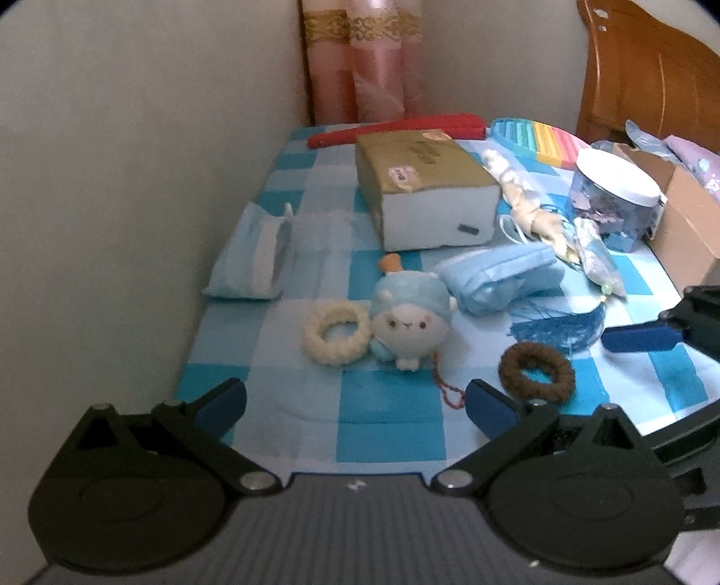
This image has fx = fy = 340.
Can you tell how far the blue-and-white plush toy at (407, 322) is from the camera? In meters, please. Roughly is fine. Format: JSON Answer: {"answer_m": 0.16}
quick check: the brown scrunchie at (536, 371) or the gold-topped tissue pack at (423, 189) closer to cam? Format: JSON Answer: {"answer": "brown scrunchie"}
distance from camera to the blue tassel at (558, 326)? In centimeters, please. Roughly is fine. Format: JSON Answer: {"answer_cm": 20}
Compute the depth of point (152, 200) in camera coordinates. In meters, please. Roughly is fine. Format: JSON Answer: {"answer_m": 0.16}
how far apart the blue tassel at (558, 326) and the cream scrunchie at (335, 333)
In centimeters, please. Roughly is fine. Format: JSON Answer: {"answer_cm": 15}
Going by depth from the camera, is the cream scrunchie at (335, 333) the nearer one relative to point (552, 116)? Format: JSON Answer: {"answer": true}
